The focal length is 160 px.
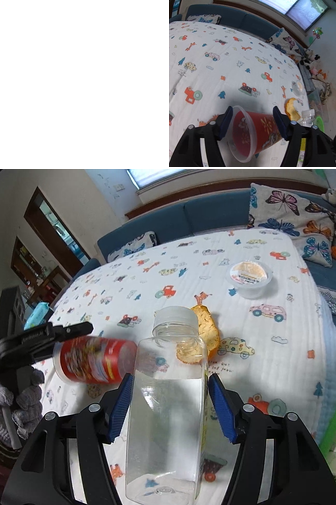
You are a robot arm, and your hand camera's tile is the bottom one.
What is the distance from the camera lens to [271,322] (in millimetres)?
170

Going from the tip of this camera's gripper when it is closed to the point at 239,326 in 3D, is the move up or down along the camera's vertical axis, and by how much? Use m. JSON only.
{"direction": "up", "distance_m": 0.050}

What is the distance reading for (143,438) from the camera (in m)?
0.093

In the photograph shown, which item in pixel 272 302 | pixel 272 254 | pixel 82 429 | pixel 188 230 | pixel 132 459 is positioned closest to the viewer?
pixel 82 429

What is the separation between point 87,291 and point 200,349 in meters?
0.556

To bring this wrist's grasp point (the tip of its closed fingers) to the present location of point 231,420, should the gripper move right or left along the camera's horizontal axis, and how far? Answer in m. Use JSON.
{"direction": "right", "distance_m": 0.029}

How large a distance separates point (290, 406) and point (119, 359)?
19.2 cm

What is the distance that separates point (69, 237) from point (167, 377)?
10.982ft

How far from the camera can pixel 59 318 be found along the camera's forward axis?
51.6cm

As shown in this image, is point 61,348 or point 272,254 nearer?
point 61,348

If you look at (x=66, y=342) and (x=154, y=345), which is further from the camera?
(x=66, y=342)

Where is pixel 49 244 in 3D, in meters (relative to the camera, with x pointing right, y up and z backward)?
(-2.010, 1.543, -1.760)

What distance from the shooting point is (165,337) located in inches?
4.86

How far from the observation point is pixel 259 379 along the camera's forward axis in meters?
0.143

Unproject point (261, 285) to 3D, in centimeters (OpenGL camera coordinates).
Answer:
(12.6, 7.0, -18.0)

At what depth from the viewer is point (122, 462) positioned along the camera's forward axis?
0.480 feet

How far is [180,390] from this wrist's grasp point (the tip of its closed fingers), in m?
0.026

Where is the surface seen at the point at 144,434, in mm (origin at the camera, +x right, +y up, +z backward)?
(-16, -66, -94)

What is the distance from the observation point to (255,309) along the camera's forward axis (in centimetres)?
19.2

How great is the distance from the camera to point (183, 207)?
86.6cm

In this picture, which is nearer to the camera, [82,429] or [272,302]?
[82,429]

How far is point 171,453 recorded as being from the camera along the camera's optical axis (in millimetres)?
84

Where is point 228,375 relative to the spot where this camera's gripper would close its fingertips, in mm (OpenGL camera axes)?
(62, -6, -33)

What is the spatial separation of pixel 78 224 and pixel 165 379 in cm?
213.9

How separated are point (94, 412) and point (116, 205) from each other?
6.049 feet

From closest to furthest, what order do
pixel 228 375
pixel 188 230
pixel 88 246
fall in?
pixel 228 375 < pixel 188 230 < pixel 88 246

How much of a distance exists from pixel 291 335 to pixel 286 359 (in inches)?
1.27
